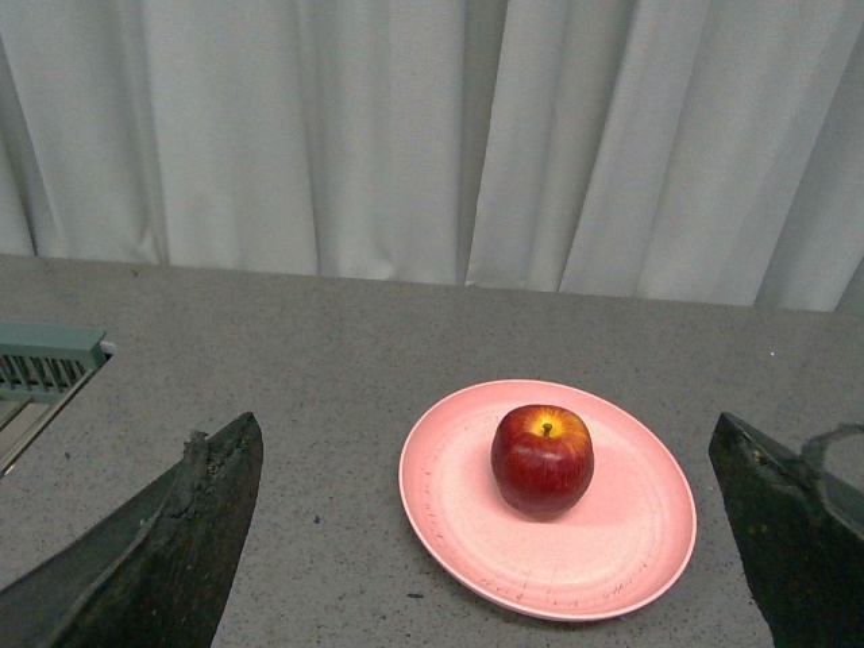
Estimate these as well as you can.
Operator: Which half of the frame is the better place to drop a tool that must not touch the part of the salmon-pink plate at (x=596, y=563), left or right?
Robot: left
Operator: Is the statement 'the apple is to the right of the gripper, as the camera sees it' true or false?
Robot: true
